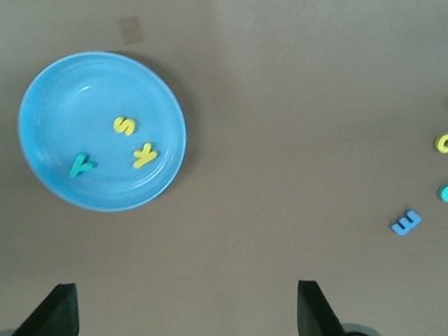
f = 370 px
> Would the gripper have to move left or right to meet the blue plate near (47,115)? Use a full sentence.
Aligning the TCP with the blue plate near (47,115) requires a shift to the left.
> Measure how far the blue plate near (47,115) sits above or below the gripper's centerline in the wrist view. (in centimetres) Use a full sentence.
For the arm to point straight at the blue plate near (47,115), its up/down shift in the gripper's own frame is 7.6 centimeters up.
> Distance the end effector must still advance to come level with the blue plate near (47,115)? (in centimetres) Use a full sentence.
Moving straight along its axis, the tool tip reaches the level of the blue plate near (47,115) after 29.0 centimeters.
